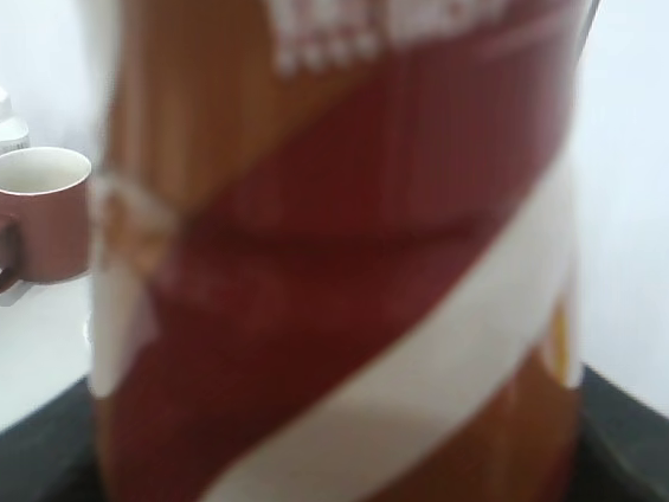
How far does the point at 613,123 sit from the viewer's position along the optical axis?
1.349 feet

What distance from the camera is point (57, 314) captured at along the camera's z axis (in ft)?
1.65

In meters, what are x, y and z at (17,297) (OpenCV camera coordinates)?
(-0.275, 0.040, 0.516)

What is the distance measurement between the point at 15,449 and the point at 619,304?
0.49 meters

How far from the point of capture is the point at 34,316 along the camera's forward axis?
0.50 m

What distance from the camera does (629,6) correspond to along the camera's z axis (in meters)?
0.37

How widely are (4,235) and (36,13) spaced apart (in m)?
0.24

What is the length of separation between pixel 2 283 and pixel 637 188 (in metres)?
0.52

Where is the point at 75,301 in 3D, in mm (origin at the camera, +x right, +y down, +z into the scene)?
(-226, 43, 518)

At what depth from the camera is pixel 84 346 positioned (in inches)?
18.86

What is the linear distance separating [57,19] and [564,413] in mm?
624

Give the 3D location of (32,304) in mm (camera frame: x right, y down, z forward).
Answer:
(-259, 46, 510)

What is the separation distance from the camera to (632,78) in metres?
0.39

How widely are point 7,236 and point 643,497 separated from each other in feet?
1.70

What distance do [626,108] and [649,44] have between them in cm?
4.4

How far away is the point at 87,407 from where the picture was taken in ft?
0.27

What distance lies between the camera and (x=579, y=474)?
0.07m

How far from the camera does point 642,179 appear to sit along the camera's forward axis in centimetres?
42.4
